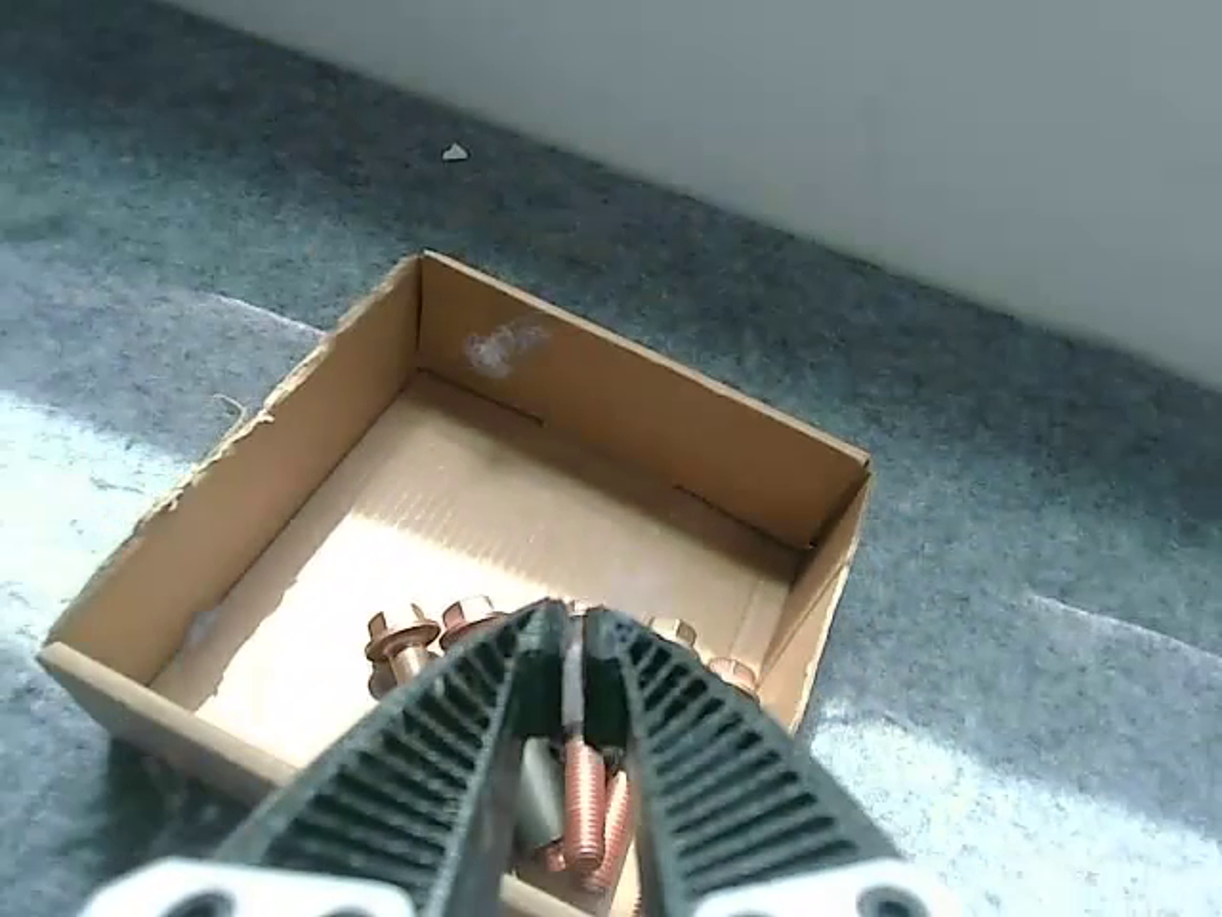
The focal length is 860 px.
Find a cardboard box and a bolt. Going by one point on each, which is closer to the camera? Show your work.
Cardboard box: at (468, 440), depth ~ 29.3 cm
Bolt: at (401, 640), depth ~ 23.0 cm
Comparison: 23.0 < 29.3
Answer: bolt
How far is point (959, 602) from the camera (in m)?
0.298
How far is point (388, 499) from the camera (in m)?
0.274
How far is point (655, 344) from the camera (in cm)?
34.1
